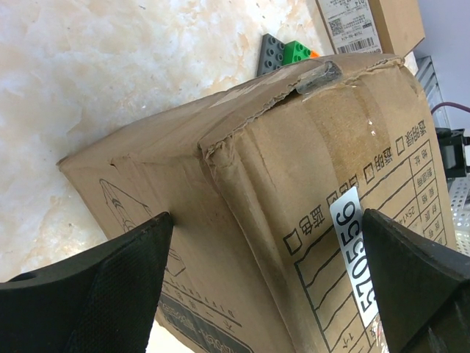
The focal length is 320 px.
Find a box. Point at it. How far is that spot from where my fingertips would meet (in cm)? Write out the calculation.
Where the fingertips would meet: at (268, 217), depth ≈ 14.9 cm
Box: at (374, 26), depth ≈ 45.0 cm
Forward = object depth - fingertip depth = 45.0 - 14.9 = 30.1 cm
Right of the fingertips ≈ 15.1 cm
Down from the fingertips ≈ -23.4 cm
Total distance = √(forward² + right² + down²) = √(30.1² + 15.1² + (-23.4)²) = 41.0 cm
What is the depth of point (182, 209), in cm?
13.1
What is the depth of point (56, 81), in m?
0.27
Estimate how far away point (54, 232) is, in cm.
26.7
